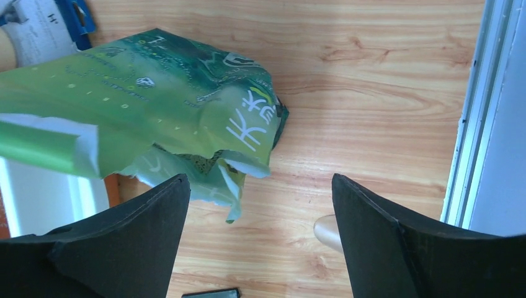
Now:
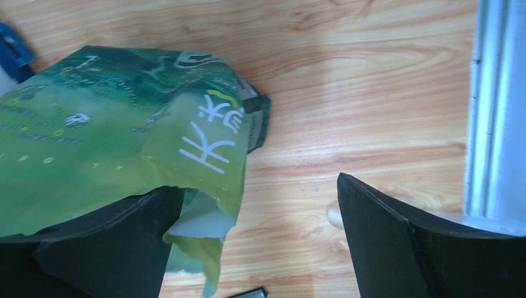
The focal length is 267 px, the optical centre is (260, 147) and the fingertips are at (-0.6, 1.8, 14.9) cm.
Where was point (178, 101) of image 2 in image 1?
[228, 91]
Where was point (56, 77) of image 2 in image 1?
[133, 46]
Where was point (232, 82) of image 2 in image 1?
[269, 84]
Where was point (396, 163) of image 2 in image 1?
[383, 192]
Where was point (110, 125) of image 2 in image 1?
[169, 94]
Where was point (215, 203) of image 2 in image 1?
[251, 159]
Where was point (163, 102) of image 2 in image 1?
[211, 88]
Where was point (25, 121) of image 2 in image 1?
[107, 72]
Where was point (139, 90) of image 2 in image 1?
[194, 74]
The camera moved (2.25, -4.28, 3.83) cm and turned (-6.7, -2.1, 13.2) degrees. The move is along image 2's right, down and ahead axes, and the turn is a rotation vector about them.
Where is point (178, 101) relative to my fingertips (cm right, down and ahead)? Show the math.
Same point in image 1: (228, 91)
Lens distortion: small
With the camera's turn undone = (228, 91) rotated by (6.7, 2.1, -13.2) degrees = (221, 66)
Shift in x = 221 - 178 = 43 px
Pixels from centre = 221 - 260 = -39 px
Depth = (focal length · move right - pixels from centre · move ahead) / shift = (267 · 2.25 - (-39) · 3.83) / 43 = (600.75 - (-149.37)) / 43 = 750.12 / 43 = 17.4 cm
Right of the camera = (x - centre x) · depth / focal length = (178 - 260) · 17.4 / 267 = -5.3 cm
Down from the camera = (y - centre y) · depth / focal length = (101 - 147) · 17.4 / 267 = -3.0 cm
Offset = (right, down, depth) - fingertips = (-5.3, -3.0, 17.4) - (-0.6, 1.8, 14.9) = (-4.7, -4.8, 2.5) cm
Between the fingers? no
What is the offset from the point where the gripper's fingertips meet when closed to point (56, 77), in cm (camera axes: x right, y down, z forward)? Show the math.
Same point in image 1: (133, 46)
Lens distortion: small
With the camera's turn undone = (133, 46) rotated by (6.7, 2.1, -13.2) degrees = (116, 43)
Shift in x = 116 - 56 = 60 px
Pixels from centre = 116 - 260 = -144 px
Depth = (focal length · move right - pixels from centre · move ahead) / shift = (267 · 2.25 - (-144) · 3.83) / 60 = (600.75 - (-551.52)) / 60 = 1152.27 / 60 = 19.2 cm
Right of the camera = (x - centre x) · depth / focal length = (56 - 260) · 19.2 / 267 = -14.7 cm
Down from the camera = (y - centre y) · depth / focal length = (77 - 147) · 19.2 / 267 = -5.0 cm
Offset = (right, down, depth) - fingertips = (-14.7, -5.0, 19.2) - (-0.6, 1.8, 14.9) = (-14.1, -6.8, 4.3) cm
Between the fingers? no
